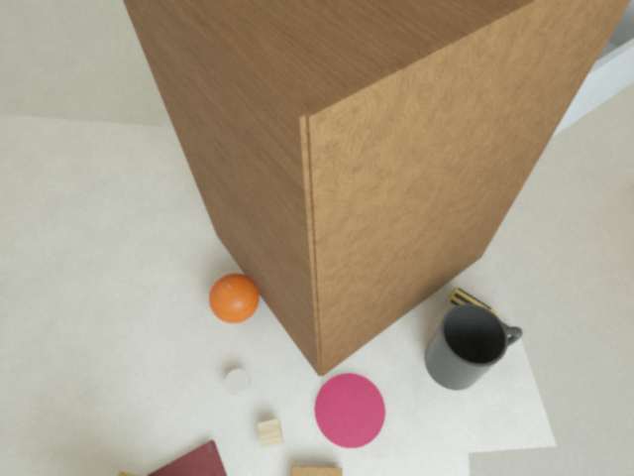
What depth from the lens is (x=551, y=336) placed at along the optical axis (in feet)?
4.76

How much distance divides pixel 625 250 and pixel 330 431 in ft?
5.24

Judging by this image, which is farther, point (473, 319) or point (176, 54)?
point (473, 319)

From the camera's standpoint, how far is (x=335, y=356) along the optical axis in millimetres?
539

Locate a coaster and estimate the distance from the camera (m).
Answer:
(350, 411), 0.544 m

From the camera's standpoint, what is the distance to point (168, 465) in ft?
1.67

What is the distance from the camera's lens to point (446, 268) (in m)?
0.57

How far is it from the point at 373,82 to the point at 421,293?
417 mm

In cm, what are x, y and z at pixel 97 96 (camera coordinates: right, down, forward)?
(-111.7, -71.8, 219.0)

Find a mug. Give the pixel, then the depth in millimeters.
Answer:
(469, 342), 586 millimeters

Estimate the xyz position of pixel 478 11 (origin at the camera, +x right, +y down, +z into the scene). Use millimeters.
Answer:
(93, -130, 247)

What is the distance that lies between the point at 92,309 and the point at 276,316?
0.903 feet

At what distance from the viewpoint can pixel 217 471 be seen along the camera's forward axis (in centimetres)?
50.5

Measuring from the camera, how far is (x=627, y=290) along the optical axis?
1.54 m

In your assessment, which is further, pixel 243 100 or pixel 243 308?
pixel 243 308

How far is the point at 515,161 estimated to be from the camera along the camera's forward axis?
43.7 cm

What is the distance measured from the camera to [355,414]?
542 millimetres

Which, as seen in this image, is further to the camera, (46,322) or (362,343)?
(46,322)

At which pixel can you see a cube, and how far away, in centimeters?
[270, 433], 51.2 centimeters

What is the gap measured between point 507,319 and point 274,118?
0.51m
